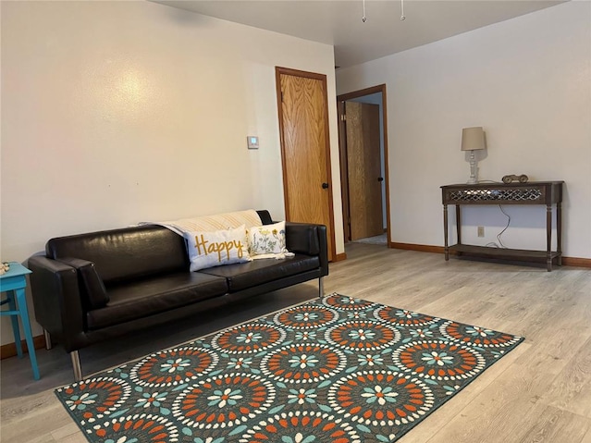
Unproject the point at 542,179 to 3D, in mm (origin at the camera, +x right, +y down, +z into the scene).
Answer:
(2437, -411, 3978)

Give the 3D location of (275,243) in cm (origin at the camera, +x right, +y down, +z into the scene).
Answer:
(-17, 18, 331)

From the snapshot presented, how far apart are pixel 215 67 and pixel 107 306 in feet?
7.64

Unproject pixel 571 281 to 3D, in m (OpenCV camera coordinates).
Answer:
(2.34, 0.51, 3.42)

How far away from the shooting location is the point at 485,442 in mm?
1531

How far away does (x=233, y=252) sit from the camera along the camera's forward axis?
10.1 feet

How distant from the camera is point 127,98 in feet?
10.2

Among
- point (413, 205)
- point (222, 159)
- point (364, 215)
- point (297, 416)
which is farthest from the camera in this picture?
point (364, 215)

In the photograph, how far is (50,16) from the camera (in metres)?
2.74

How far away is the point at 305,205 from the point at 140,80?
2054 millimetres

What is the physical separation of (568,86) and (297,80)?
2588 millimetres

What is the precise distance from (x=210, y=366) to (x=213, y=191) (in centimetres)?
178

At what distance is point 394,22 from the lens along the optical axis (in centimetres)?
393

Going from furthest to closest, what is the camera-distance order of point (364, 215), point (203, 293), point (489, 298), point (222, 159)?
1. point (364, 215)
2. point (222, 159)
3. point (489, 298)
4. point (203, 293)

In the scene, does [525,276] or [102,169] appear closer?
[102,169]

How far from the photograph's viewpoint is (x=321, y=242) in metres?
3.33

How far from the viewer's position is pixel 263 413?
1.78 m

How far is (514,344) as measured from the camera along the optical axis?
2.30 m

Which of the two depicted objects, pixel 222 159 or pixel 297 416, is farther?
pixel 222 159

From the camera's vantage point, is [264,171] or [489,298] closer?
[489,298]

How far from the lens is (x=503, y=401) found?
178 centimetres

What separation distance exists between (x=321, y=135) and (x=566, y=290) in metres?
2.75

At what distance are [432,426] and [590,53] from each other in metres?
3.71
